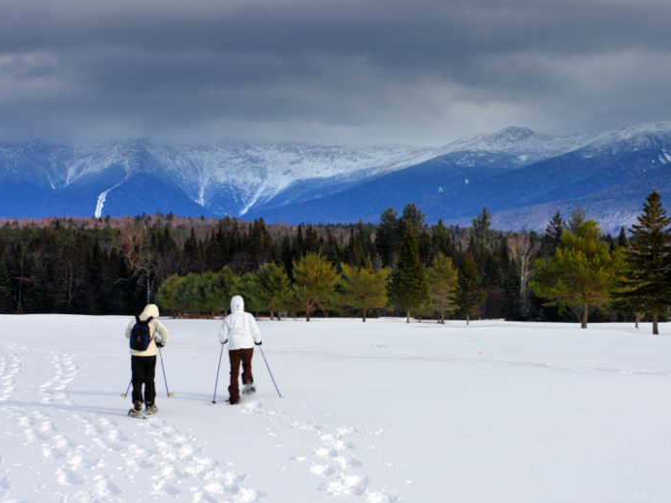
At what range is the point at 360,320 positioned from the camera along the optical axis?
63.7m

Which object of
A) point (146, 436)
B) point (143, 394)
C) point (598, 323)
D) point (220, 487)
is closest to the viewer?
point (220, 487)

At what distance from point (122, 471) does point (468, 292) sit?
212ft

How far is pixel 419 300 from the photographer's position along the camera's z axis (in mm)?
61999

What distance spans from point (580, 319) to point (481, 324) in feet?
46.1

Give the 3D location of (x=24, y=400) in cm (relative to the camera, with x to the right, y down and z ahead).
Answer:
(-614, 295, 1056)

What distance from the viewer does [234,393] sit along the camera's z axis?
1038cm

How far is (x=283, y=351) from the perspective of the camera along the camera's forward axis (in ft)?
73.4

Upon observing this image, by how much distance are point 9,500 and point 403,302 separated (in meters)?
58.4

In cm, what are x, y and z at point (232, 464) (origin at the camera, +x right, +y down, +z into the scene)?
(-127, 263, 658)

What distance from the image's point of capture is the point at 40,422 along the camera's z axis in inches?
345

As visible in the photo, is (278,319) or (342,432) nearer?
(342,432)

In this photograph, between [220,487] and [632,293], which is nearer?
[220,487]

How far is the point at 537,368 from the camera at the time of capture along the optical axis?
15.3 metres

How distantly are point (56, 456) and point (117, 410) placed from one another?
3100mm

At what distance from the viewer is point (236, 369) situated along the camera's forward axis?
1057 centimetres

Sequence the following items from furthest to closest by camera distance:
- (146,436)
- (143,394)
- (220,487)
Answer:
(143,394), (146,436), (220,487)

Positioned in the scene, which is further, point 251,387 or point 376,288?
point 376,288

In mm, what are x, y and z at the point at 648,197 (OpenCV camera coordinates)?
(23749, -4111, 40628)

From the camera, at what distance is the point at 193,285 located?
7568 centimetres

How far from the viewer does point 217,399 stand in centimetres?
1102

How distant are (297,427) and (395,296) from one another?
5539cm

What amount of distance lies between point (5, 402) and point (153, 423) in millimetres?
3674
